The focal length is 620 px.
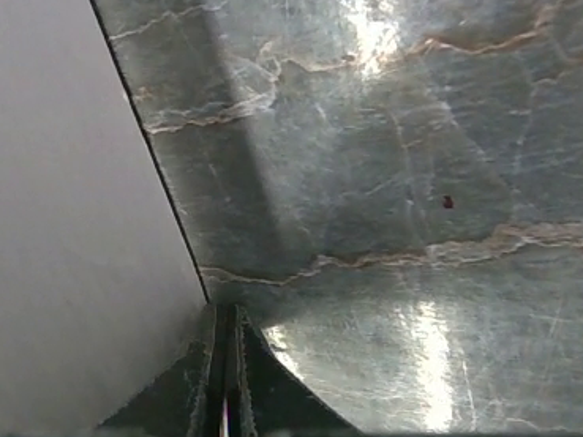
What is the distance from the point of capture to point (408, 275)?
11.9 cm

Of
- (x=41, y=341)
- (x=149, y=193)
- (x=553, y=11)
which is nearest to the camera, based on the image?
(x=553, y=11)

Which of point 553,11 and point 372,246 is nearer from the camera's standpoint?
point 553,11

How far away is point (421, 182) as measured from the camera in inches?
4.17

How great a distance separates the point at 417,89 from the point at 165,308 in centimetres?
7.1

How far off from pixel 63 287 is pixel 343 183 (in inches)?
2.11

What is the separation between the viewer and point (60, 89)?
10.5cm

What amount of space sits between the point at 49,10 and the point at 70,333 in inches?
2.24

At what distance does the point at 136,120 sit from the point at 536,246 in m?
0.077

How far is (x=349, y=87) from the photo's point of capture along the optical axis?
0.101m

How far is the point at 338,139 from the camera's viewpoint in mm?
108

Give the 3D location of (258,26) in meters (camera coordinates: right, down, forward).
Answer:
(-0.006, -0.031, 0.101)

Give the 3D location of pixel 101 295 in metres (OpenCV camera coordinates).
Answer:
(-0.037, 0.015, 0.116)

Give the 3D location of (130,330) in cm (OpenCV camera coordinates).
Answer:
(-3.3, 2.3, 12.3)

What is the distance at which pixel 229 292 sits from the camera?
5.77 inches

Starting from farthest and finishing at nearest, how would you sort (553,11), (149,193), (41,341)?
(149,193) → (41,341) → (553,11)

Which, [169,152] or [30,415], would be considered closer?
[30,415]

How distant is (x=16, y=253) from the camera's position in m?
0.098

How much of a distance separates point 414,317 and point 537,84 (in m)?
0.054

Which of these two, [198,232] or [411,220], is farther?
[198,232]

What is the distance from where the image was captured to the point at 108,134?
0.379 feet

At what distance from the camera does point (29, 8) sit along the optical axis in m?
0.098

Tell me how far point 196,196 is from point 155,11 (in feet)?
0.131
